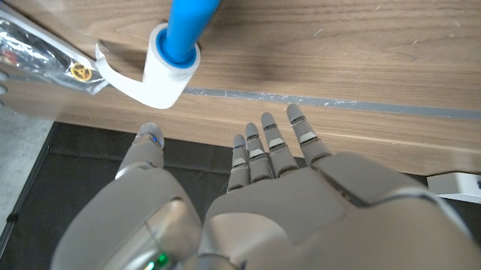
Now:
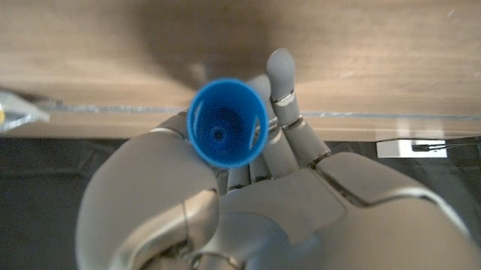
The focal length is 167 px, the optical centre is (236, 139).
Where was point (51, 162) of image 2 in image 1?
[109, 150]
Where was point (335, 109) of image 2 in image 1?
[335, 92]
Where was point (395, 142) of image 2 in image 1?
[452, 175]
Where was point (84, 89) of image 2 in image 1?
[136, 59]
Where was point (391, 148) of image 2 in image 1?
[448, 184]
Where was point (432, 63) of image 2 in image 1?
[392, 8]
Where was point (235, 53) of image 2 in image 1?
[222, 9]
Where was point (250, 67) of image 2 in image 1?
[236, 25]
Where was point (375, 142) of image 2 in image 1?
[425, 176]
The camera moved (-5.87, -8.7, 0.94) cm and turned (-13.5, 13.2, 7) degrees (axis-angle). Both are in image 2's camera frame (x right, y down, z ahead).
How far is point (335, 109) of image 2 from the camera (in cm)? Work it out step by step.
Match in image 1: (335, 92)
Lens distortion: small
With the camera's turn undone = (335, 92) rotated by (13.5, -13.2, -7) degrees = (287, 43)
Disparity in y = 43 - 109 = -66 px
Pixels from centre = 43 - 139 = -96 px
Depth = (focal length × move down - pixels from centre × move ahead) / disparity = (167 × (-8.7) - (-96) × 0.94) / (-66) = (-1452.9 - (-90.24)) / (-66) = -1362.66 / (-66) = 20.6 cm
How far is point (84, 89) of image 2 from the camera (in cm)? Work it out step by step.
Match in image 1: (136, 59)
Lens distortion: small, but non-square pixels can throw off triangulation
Estimated depth ≈ 15.7 cm
